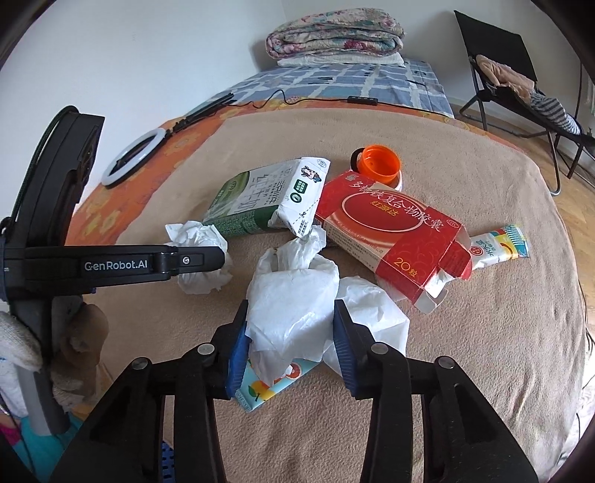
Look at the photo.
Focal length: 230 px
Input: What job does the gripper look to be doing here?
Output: It seems to be picking up crumpled white tissue from a pile of mixed items on a blanket.
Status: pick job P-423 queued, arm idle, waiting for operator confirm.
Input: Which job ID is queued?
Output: P-423
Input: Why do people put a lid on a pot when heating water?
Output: The lid traps heat and steam, so the water boils faster and uses less energy.
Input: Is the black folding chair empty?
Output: No, fabric items are on it.
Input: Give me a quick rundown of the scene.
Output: A bed covered with a tan blanket holds crumpled white tissue, a red box, a green and white package and a few other small items. Black gripper jaws reach in from the bottom, and a second GenRobot.AI gripper comes in from the left. Folded bedding sits at the far end, with a black chair off to the right.
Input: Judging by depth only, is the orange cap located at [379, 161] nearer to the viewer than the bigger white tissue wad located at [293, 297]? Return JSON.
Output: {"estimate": false}
